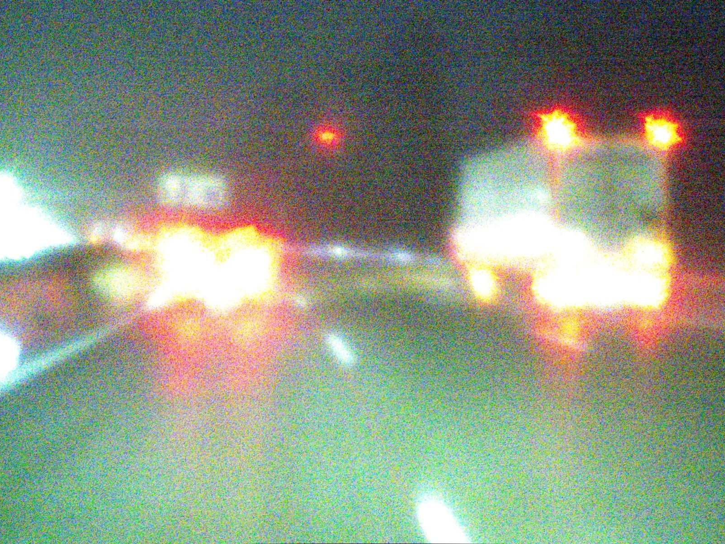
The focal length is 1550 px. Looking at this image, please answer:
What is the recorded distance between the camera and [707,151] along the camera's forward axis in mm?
32140

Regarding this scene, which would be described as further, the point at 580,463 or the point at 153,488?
the point at 580,463

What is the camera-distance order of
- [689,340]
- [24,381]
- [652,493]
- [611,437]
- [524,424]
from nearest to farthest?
[652,493] < [611,437] < [524,424] < [24,381] < [689,340]

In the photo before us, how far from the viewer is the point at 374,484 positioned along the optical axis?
9.84m

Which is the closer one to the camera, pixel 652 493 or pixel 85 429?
pixel 652 493

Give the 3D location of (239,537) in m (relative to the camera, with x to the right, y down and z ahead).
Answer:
(-0.64, 1.38, 8.14)

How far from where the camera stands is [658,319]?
32.2 metres

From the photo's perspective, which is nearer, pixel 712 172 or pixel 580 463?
pixel 580 463

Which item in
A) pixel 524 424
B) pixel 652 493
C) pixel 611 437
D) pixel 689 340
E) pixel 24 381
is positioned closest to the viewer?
pixel 652 493

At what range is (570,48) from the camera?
32048 mm

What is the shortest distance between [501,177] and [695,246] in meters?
4.28

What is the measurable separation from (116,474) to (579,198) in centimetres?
2257

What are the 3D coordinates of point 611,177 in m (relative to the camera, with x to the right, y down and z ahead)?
(5.13, -1.93, 32.04)

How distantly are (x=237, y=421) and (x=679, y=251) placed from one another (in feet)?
67.2

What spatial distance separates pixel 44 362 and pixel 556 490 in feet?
37.6

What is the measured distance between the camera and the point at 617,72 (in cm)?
3202

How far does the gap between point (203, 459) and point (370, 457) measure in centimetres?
120

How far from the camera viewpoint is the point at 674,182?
106 ft

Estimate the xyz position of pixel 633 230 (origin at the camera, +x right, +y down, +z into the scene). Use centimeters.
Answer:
(558, -85, 3203)

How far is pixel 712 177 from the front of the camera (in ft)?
105

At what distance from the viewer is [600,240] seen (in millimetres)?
32114

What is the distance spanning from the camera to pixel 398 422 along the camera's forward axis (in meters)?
13.5

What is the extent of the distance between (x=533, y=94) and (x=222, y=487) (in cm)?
2342
